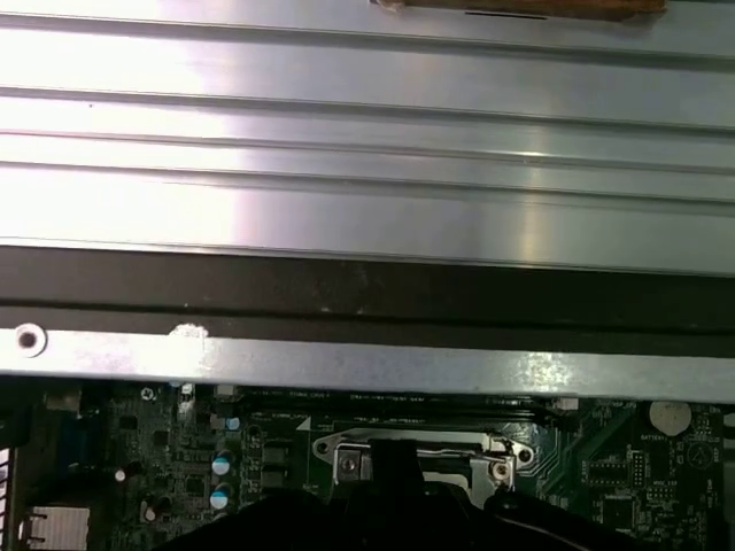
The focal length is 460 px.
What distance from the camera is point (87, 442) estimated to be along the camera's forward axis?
0.20 m

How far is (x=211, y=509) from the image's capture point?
0.680 ft

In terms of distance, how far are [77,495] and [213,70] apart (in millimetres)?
194

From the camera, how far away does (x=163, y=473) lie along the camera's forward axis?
0.21m

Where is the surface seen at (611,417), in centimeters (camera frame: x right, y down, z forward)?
(11.7, 6.5, 21.5)

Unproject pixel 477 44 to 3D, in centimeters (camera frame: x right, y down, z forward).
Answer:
(5.3, -11.3, 21.4)

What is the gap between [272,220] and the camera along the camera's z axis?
8.23 inches

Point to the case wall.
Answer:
(368,362)

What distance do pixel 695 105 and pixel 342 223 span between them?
177 millimetres

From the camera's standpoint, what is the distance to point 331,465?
0.692 ft

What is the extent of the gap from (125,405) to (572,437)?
211 millimetres

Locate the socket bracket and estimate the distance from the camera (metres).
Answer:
[350, 460], 0.206 metres

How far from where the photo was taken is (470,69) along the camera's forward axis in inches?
8.38

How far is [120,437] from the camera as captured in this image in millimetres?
210

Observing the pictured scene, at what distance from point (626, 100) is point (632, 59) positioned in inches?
0.82

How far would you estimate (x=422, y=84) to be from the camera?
0.21 m
